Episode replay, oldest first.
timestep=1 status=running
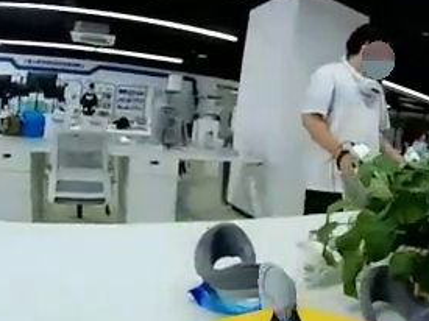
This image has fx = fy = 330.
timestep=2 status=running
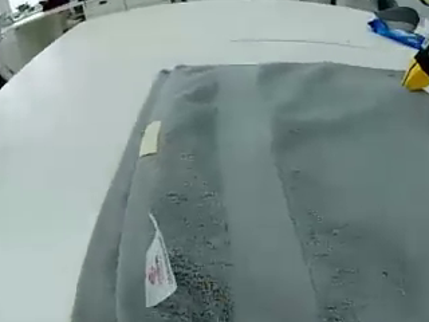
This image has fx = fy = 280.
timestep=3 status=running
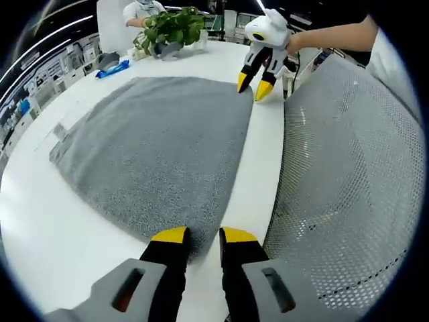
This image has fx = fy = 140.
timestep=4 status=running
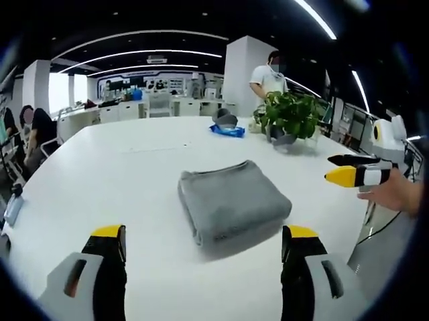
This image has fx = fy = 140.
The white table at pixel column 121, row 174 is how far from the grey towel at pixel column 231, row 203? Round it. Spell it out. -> twenty-nine centimetres
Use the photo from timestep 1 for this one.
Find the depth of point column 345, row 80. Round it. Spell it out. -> one hundred thirty-five centimetres
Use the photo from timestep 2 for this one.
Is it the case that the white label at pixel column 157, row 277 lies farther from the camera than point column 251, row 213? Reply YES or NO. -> NO
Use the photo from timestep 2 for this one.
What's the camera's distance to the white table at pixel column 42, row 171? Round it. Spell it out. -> twenty-two centimetres
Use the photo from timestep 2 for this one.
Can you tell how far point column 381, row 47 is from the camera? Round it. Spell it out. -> forty-nine centimetres
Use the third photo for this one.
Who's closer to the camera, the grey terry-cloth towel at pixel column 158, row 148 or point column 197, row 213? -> point column 197, row 213
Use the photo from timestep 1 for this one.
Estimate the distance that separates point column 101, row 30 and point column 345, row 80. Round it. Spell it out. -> five hundred sixty-nine centimetres
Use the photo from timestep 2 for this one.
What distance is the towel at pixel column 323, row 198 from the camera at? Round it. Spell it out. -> sixteen centimetres
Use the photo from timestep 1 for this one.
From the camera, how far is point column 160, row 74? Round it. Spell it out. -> six hundred thirty-six centimetres
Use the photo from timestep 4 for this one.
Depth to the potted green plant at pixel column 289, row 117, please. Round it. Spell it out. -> fifty-eight centimetres
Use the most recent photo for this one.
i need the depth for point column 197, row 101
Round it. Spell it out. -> two hundred sixty-one centimetres
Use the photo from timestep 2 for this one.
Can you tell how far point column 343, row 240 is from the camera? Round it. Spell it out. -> fourteen centimetres
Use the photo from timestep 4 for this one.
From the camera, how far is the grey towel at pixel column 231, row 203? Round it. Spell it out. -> twenty-two centimetres
